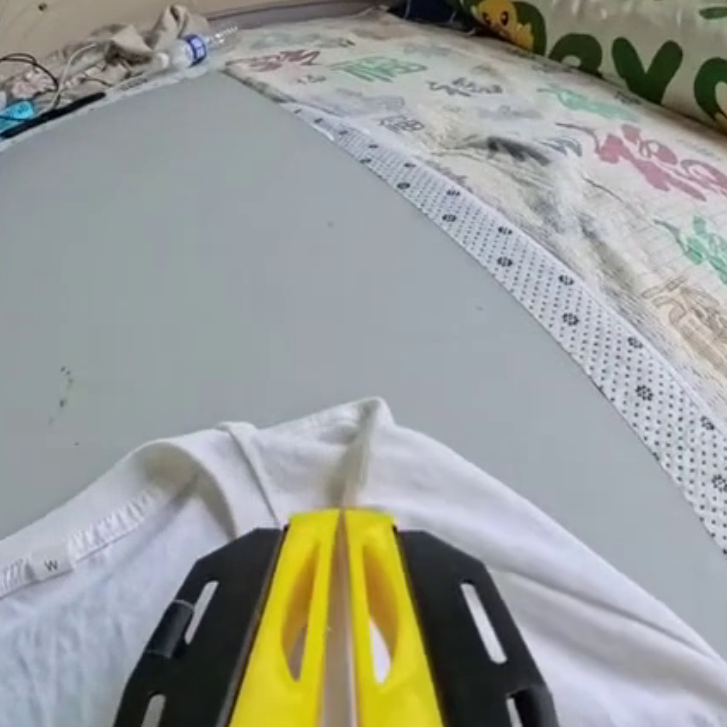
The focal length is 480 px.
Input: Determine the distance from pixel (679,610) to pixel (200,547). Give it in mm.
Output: 239 mm.
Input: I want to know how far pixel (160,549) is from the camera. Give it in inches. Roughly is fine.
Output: 8 in.
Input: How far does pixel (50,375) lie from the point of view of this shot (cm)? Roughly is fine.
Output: 31 cm.
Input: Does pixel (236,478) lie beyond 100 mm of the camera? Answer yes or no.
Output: Yes.
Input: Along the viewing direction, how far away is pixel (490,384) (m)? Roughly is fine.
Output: 0.29 m.
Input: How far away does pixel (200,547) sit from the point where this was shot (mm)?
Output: 205 mm.
